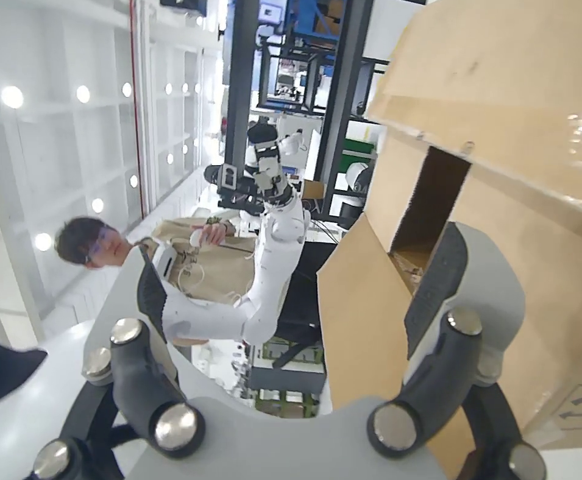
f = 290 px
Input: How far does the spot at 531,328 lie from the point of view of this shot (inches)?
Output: 5.4
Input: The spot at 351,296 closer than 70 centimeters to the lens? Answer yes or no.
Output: Yes.
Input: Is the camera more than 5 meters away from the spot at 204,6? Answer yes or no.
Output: No.
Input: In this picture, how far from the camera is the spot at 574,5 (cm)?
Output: 10.6
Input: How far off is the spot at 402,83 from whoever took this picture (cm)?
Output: 25.4
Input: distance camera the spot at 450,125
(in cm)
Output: 17.1
